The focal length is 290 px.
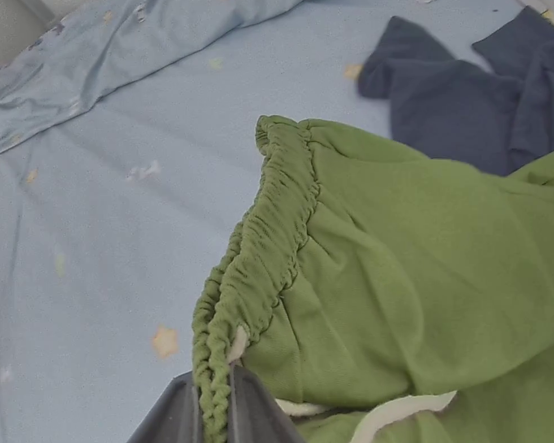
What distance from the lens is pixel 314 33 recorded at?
42.3 cm

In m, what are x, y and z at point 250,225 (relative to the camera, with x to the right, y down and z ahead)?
(-0.012, 0.002, 0.135)

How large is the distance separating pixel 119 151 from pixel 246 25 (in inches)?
12.28

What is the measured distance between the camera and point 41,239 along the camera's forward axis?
1.275ft

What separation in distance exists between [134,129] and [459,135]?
457 mm

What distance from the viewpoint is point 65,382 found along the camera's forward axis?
29.8cm

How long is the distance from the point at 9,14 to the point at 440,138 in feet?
5.48

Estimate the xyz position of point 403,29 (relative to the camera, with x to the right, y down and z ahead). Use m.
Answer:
(0.198, -0.275, 0.380)

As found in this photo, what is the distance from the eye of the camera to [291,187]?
0.16 m

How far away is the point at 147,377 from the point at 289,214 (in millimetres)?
275

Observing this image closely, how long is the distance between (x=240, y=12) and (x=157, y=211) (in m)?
0.36

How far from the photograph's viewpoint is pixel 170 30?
0.44 meters

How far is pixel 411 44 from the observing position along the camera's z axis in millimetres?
366

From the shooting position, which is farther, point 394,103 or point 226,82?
point 226,82

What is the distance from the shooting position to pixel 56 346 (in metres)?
0.32

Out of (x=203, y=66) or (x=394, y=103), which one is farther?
(x=203, y=66)

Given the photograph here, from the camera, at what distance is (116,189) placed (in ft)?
1.28

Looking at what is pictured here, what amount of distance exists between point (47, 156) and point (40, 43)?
0.57 m

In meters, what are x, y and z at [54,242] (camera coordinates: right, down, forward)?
(-0.354, 0.034, 0.381)

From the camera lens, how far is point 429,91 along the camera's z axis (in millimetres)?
319
